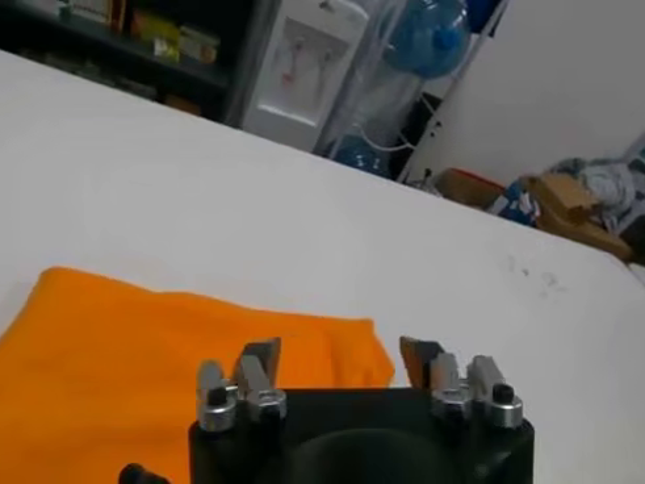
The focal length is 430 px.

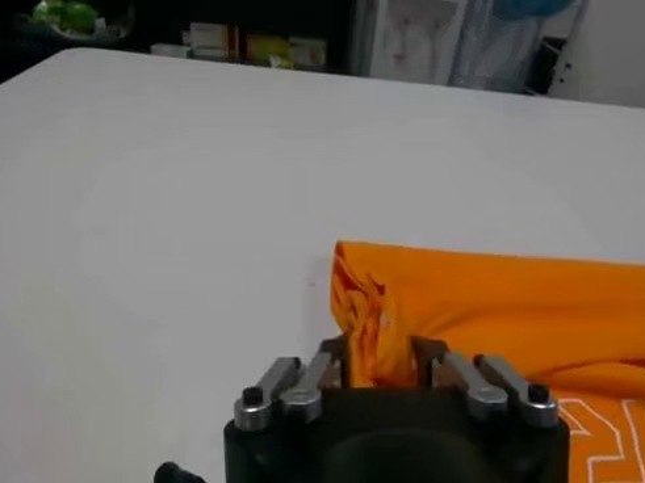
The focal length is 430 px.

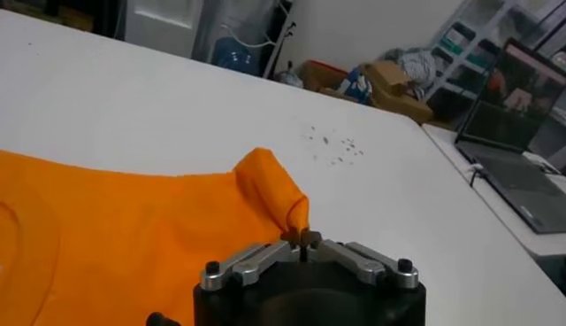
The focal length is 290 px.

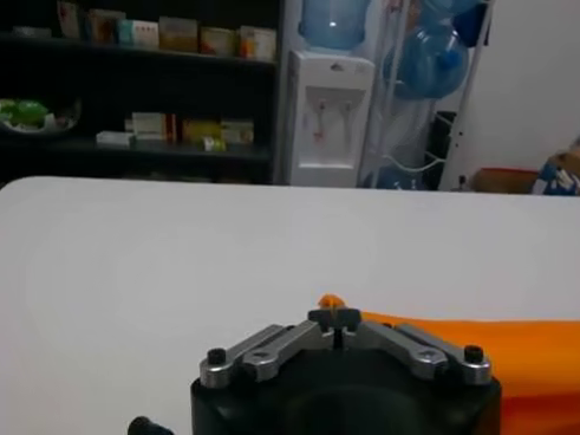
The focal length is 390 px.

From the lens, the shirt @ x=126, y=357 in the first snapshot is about 28.8 centimeters away.
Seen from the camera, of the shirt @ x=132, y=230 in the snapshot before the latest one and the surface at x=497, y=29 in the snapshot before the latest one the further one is the surface at x=497, y=29 in the snapshot before the latest one.
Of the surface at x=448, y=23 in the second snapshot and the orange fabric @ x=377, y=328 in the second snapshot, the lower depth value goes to the orange fabric @ x=377, y=328 in the second snapshot.
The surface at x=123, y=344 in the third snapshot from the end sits 22.5 centimeters from the camera.
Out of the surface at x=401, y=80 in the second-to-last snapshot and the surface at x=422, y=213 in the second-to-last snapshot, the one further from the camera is the surface at x=401, y=80 in the second-to-last snapshot.
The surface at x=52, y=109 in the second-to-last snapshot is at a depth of 29.2 centimeters.
